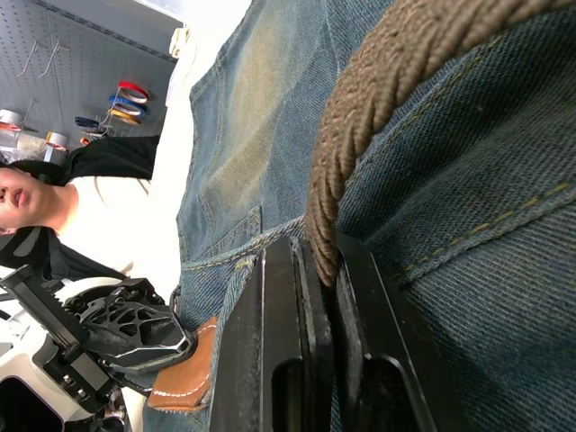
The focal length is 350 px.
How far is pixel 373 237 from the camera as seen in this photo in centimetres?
10.2

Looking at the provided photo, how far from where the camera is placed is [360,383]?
0.191 ft

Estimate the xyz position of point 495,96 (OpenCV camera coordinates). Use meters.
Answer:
(0.047, -0.026, 0.079)

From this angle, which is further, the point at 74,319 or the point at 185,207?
the point at 185,207

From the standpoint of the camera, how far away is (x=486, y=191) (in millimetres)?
77

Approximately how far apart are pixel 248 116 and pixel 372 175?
6.92 inches

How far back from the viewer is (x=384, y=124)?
64 millimetres

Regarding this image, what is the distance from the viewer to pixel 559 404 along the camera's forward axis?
6.3 centimetres

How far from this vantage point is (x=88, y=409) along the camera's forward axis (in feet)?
0.537

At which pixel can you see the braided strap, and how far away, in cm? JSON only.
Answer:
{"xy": [360, 109], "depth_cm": 6.7}

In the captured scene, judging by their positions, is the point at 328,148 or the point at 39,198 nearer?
the point at 328,148

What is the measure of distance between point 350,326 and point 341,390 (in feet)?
0.042

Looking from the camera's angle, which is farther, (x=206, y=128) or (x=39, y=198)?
(x=39, y=198)

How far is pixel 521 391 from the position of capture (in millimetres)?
67

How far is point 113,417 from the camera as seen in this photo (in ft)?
0.586

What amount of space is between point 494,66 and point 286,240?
0.061 metres

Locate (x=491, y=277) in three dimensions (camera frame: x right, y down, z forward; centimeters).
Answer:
(4.2, 1.3, 7.2)

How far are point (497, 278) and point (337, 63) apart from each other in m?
0.113
